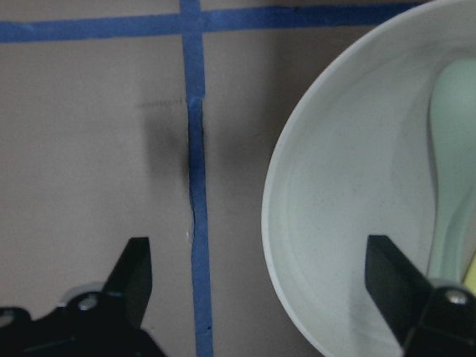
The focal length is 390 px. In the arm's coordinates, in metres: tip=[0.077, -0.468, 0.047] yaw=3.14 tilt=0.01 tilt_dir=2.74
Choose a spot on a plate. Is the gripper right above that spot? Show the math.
Plate: pixel (350, 176)
Spot straight below the gripper: (252, 203)
Error right in the picture ≈ 0.053 m
Error up in the picture ≈ 0.014 m
Picture right, in the arm's axes = (cos(yaw), sin(yaw)) = (cos(3.14), sin(3.14)) = (-1.000, 0.002)
Picture up, in the arm's axes = (-sin(yaw), cos(yaw)) = (-0.002, -1.000)
Move = error right × picture right + error up × picture up = 0.053 × (-1.000, 0.002) + 0.014 × (-0.002, -1.000) = (-0.053, -0.014) m
Target = tip + move = (0.077, -0.468) + (-0.053, -0.014) = (0.024, -0.482) m
Length of the move = √((-0.053)² + (-0.014)²) = 0.055 m
Lined up (within 0.02 m)? 0.055 ≥ 0.02, so no
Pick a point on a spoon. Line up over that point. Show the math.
Spoon: pixel (460, 104)
Spot straight below the gripper: (252, 203)
Error right in the picture ≈ 0.107 m
Error up in the picture ≈ 0.052 m
Picture right, in the arm's axes = (cos(yaw), sin(yaw)) = (cos(3.14), sin(3.14)) = (-1.000, 0.002)
Picture up, in the arm's axes = (-sin(yaw), cos(yaw)) = (-0.002, -1.000)
Move = error right × picture right + error up × picture up = 0.107 × (-1.000, 0.002) + 0.052 × (-0.002, -1.000) = (-0.107, -0.052) m
Target = tip + move = (0.077, -0.468) + (-0.107, -0.052) = (-0.030, -0.520) m
Length of the move = √((-0.107)² + (-0.052)²) = 0.119 m
Lined up before the move (within 0.02 m)? 0.119 ≥ 0.02, so no
